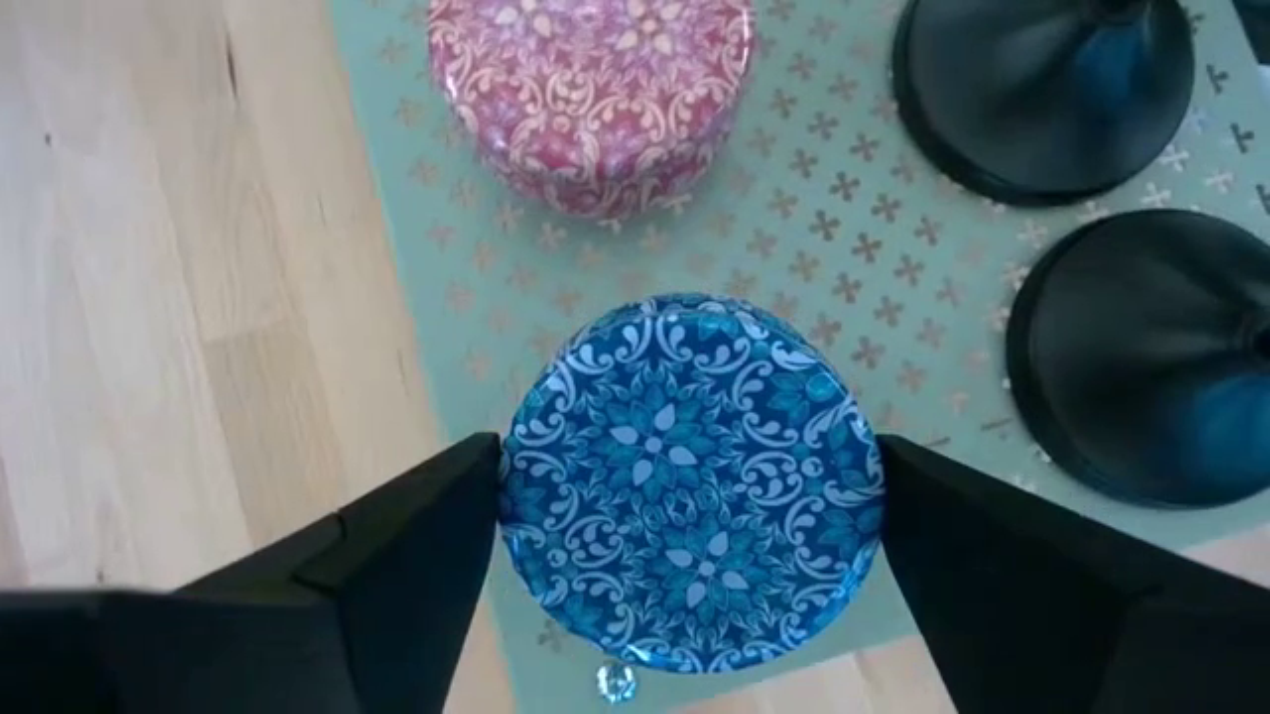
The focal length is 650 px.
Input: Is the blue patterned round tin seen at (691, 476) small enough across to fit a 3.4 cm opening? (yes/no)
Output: no
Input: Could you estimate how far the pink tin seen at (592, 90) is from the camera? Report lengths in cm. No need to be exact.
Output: approx. 11 cm
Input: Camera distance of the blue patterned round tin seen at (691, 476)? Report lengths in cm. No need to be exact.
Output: approx. 10 cm
